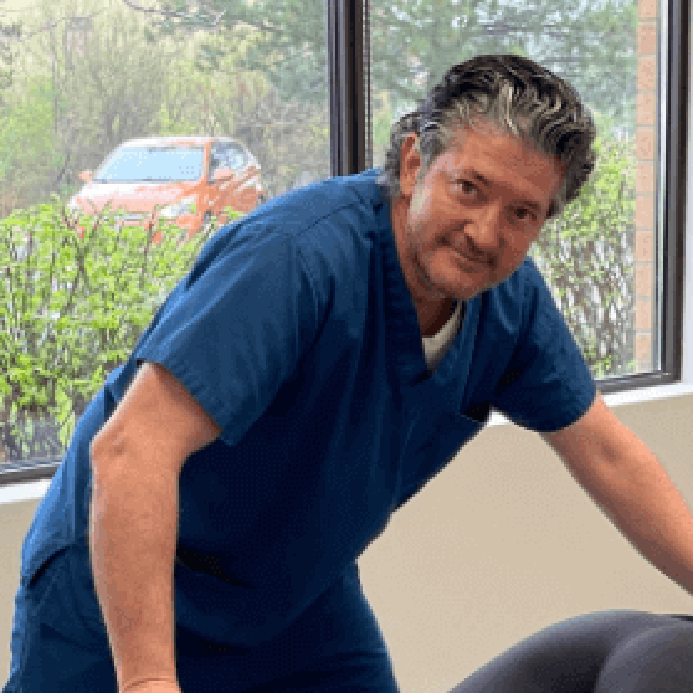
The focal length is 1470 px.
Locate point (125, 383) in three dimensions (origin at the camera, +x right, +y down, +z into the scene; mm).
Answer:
(-223, 37, 1534)

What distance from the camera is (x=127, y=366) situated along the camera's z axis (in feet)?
4.88

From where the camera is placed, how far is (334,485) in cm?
150

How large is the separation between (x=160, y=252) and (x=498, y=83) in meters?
1.17

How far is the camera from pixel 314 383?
57.1 inches

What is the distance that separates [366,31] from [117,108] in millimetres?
447

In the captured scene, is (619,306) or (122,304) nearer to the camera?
(122,304)

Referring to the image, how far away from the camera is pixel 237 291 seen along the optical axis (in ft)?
4.38

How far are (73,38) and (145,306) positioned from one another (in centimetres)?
45

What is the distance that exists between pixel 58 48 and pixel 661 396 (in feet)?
4.38

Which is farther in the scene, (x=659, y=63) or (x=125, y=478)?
(x=659, y=63)

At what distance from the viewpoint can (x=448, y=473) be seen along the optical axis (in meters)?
2.62

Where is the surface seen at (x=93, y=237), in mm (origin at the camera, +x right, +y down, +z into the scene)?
(-404, -176, 2408)

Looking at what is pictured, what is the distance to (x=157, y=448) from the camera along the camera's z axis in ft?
4.20

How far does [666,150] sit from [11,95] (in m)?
1.32

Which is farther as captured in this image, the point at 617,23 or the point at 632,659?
the point at 617,23

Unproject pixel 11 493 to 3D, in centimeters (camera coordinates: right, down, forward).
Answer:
(-51, 22, 232)

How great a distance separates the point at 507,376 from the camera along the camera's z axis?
164cm

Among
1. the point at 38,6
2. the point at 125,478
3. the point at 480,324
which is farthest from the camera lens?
the point at 38,6

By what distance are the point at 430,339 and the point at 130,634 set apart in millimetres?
449

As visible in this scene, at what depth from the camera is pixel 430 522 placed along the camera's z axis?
263 centimetres

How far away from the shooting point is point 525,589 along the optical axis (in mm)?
2766

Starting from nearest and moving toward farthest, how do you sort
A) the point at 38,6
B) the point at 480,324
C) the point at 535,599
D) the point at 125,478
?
1. the point at 125,478
2. the point at 480,324
3. the point at 38,6
4. the point at 535,599
